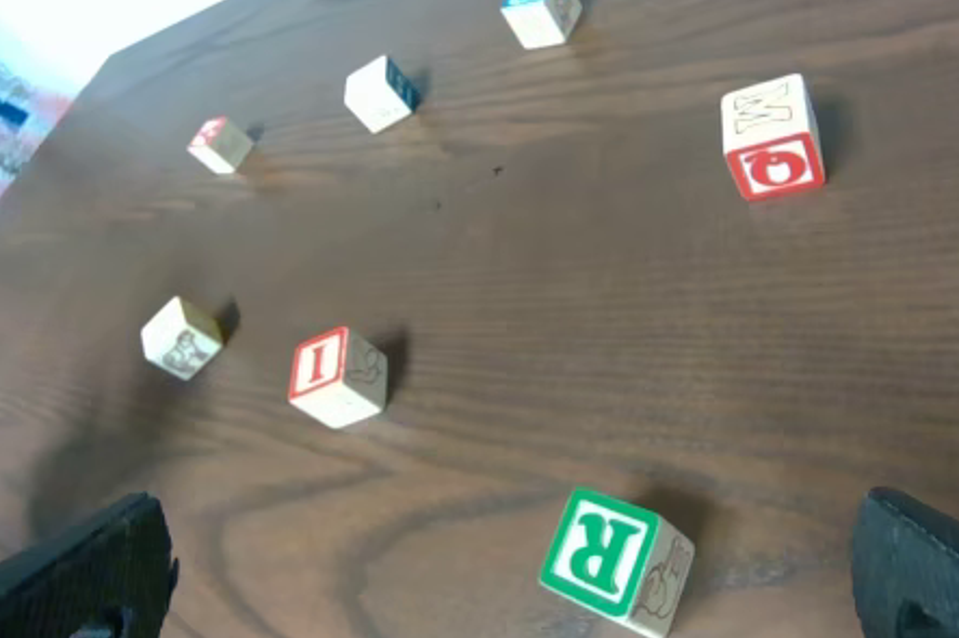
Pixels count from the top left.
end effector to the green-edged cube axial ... 7.2 cm
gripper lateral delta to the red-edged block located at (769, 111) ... right by 9.6 cm
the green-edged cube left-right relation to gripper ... right
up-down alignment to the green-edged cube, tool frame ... down by 7.6 cm
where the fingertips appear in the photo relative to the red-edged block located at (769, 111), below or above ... below
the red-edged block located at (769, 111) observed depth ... 25.1 cm
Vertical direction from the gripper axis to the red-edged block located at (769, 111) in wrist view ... up
